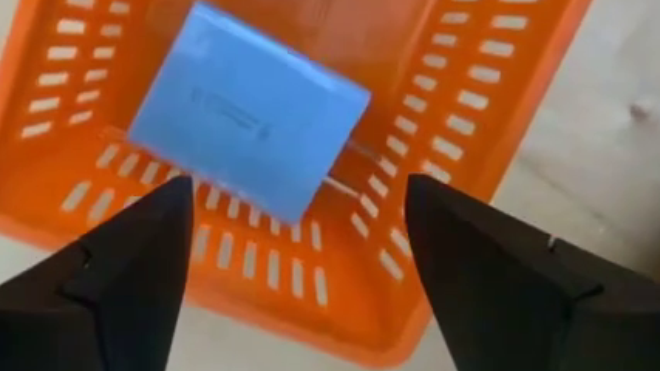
If the orange tray seen at x=515, y=87 is the target, which direction of camera turn would worsen the aim, left or right?
Left.
Panning which way, right or left, would carry the orange tray seen at x=515, y=87 out of view before it ever reaches the centre?
Left.
